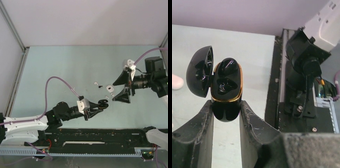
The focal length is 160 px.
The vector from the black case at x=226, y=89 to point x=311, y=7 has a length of six hundred twenty-four millimetres.
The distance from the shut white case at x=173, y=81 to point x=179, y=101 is sixty-two millimetres.
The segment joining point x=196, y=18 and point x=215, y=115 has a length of six hundred ninety-three millimetres.
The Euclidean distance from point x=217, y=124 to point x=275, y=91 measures one hundred eighty-four millimetres.
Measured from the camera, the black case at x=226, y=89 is one hundred eighteen millimetres away.
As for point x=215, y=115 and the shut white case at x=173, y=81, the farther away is the shut white case at x=173, y=81.
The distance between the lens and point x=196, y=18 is six hundred ninety-four millimetres.
